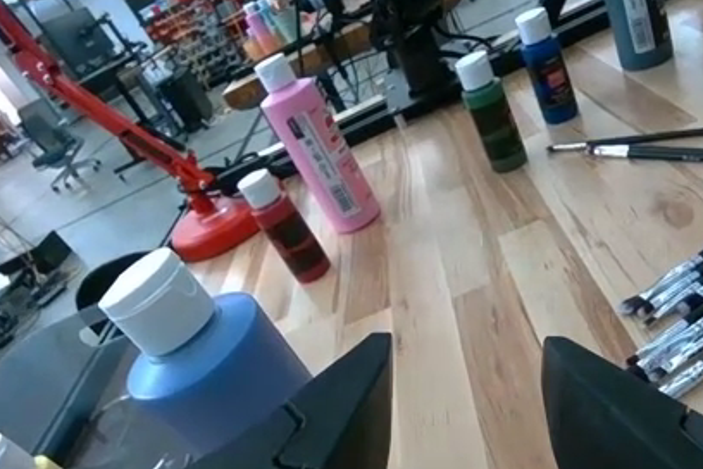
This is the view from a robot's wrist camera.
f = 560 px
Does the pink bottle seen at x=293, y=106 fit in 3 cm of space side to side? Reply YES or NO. NO
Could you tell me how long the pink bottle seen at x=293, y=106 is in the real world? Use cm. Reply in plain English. In the real world, the longest dimension of the pink bottle seen at x=293, y=106 is about 16.3 cm.
